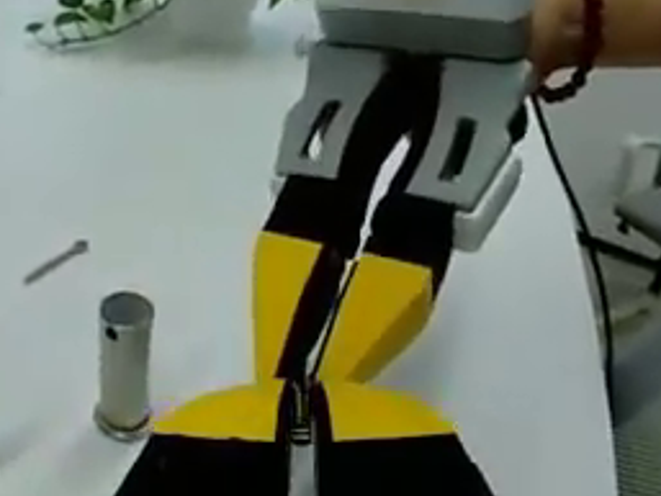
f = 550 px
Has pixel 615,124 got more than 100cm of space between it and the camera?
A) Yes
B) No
A)
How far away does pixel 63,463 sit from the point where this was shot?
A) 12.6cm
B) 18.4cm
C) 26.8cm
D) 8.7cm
B)
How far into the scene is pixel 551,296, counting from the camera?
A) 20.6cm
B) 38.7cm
B)
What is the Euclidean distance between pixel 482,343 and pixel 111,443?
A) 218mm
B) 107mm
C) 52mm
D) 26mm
A)
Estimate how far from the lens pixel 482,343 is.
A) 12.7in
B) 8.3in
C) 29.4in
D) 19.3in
A)
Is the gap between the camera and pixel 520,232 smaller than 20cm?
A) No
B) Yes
A)
